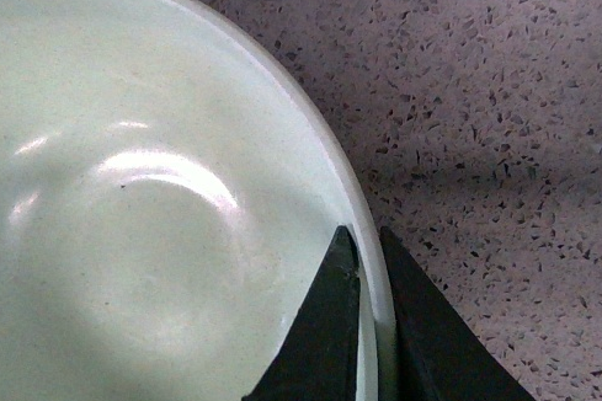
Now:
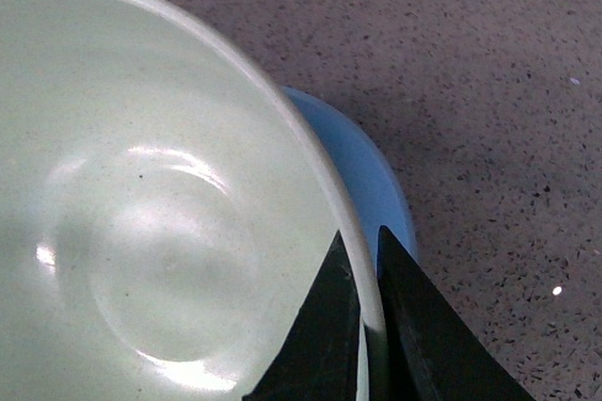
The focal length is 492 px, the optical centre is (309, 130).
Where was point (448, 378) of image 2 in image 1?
on the gripper
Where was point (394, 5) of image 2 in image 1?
out of view
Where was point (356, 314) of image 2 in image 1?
on the gripper
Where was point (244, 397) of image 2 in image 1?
moved
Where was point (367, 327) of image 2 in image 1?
on the gripper
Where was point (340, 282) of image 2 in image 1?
on the gripper
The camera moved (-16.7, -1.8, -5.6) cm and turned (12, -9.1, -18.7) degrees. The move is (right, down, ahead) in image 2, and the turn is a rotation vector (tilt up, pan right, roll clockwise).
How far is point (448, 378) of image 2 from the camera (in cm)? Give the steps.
Match in image 1: it moves with the camera, so can't triangulate
Estimated depth ~ 6.2 cm
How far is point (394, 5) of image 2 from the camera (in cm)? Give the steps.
Match in image 1: out of view, so can't triangulate
Estimated depth ~ 26.0 cm
